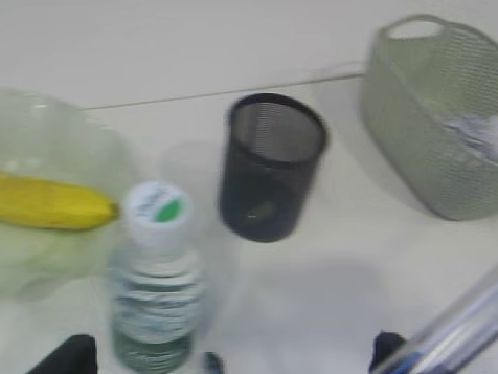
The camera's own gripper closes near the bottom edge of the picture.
What's the approach distance from the fingertips to the bottle?
A: 304 millimeters
B: 144 millimeters
C: 68 millimeters
D: 644 millimeters
B
What's the approach distance from the fingertips to the white cap?
A: 132 millimeters
B: 77 millimeters
C: 45 millimeters
A
Where's the white cap relative to the claw, left or right?
A: right
B: left
B
